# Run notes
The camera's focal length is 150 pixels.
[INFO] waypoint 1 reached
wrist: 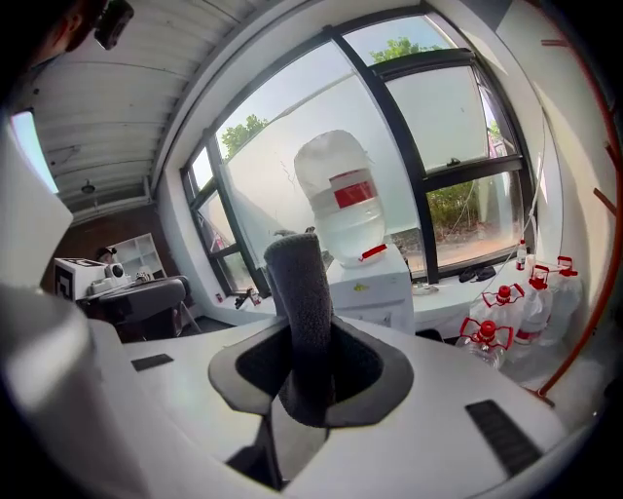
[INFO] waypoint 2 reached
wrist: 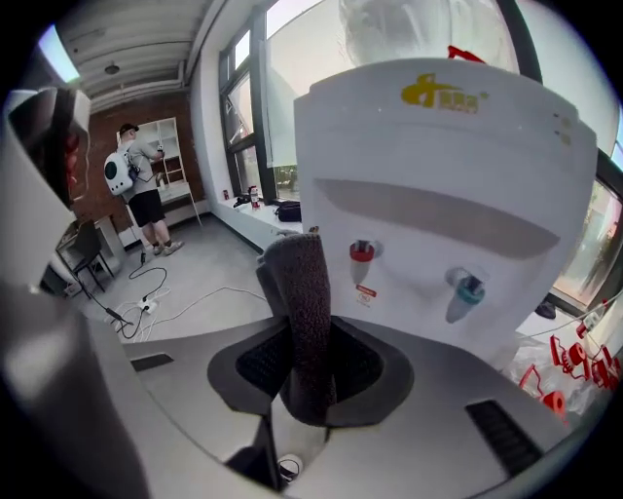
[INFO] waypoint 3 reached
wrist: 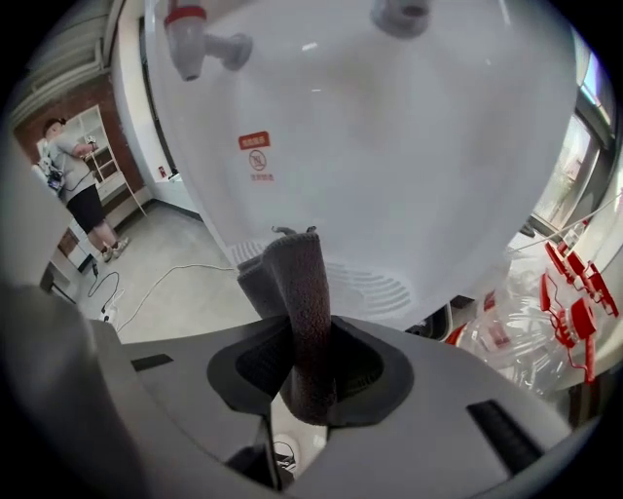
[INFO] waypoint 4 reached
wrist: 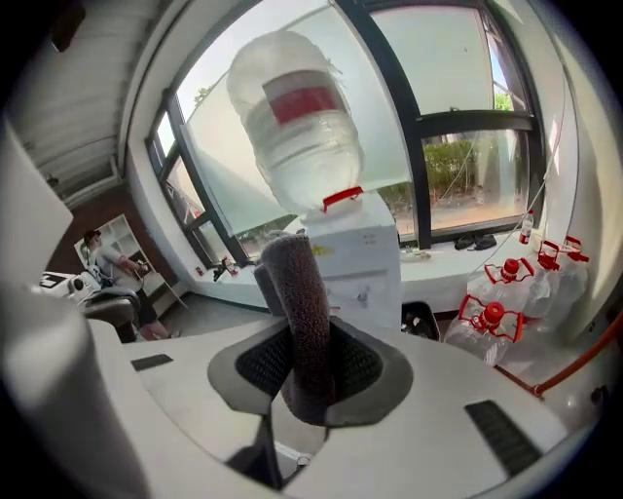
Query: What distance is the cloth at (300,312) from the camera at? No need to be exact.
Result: 3 inches
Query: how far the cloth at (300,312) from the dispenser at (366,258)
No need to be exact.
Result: 10 inches
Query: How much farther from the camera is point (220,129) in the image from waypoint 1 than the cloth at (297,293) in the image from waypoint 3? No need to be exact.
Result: 49 inches
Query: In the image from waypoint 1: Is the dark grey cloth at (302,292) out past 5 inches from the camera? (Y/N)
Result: N
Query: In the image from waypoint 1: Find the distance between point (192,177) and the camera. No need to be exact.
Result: 76 inches
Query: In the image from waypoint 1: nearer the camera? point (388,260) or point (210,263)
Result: Point (388,260)
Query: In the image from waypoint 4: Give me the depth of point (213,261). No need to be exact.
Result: 85 inches
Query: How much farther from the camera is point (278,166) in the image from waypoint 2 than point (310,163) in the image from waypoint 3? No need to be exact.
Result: 46 inches
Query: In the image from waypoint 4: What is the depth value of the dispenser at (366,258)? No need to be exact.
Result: 12 inches
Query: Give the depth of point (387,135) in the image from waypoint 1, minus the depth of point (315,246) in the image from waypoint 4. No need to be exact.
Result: 18 inches
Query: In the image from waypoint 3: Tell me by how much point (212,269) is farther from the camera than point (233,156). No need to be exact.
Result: 25 inches
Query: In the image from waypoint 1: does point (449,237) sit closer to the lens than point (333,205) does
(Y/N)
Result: N
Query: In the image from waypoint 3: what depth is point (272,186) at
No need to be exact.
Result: 5 inches
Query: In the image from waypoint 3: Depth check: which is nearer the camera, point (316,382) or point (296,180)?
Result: Point (316,382)
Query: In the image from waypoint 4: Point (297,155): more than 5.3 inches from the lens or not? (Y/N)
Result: Y
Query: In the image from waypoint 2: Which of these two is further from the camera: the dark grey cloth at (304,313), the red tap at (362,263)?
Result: The red tap
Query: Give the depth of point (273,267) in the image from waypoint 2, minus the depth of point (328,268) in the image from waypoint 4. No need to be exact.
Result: -10 inches
